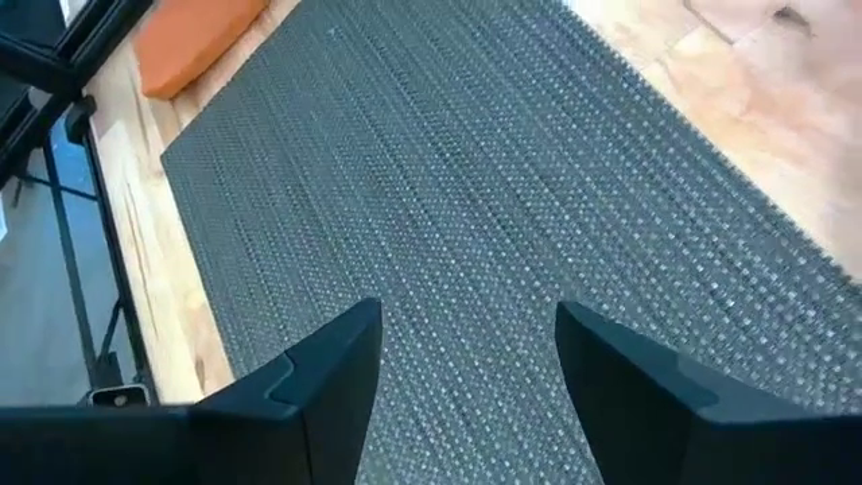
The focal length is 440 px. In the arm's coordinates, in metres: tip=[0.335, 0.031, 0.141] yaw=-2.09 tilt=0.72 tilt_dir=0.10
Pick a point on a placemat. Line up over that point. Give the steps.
Placemat: pixel (445, 202)
Going straight down, the gripper lands at: (573, 328)
Error right in the image ≈ -0.078 m
Error up in the image ≈ 0.083 m
Image right, in the arm's axes = (cos(yaw), sin(yaw)) = (cos(-2.09), sin(-2.09)) = (-0.496, -0.868)
Image up, in the arm's axes = (-sin(yaw), cos(yaw)) = (0.868, -0.496)
Move = error right × image right + error up × image up = -0.078 × (-0.496, -0.868) + 0.083 × (0.868, -0.496) = (0.111, 0.027) m
New position = tip + move = (0.335, 0.031) + (0.111, 0.027) = (0.446, 0.058) m
Length of the move = √(0.111² + 0.027²) = 0.114 m
Lined up already (within 0.02 m)? 0.114 ≥ 0.02, so no
